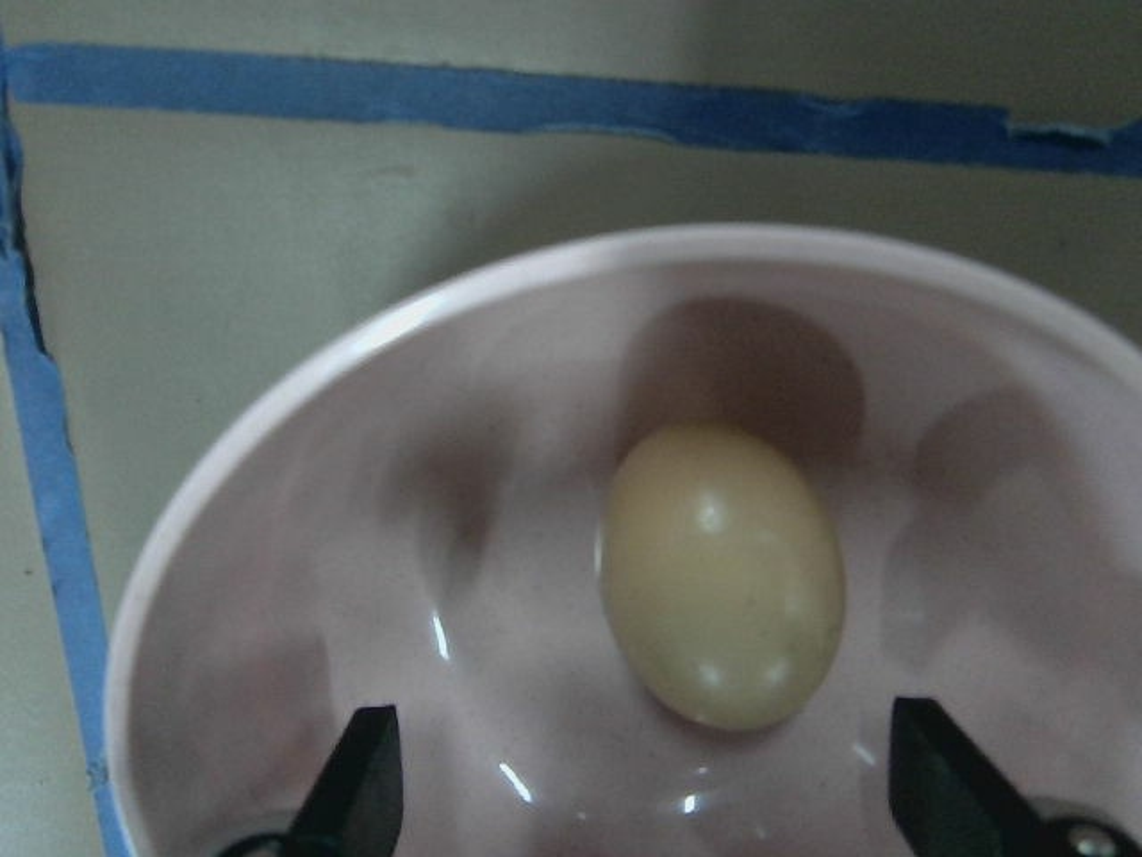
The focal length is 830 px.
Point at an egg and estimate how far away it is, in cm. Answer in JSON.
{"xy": [719, 574], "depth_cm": 13.5}
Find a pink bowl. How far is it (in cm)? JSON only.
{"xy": [231, 538], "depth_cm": 12.9}
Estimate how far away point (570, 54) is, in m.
0.137
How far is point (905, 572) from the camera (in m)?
0.159
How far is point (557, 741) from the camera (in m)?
0.175
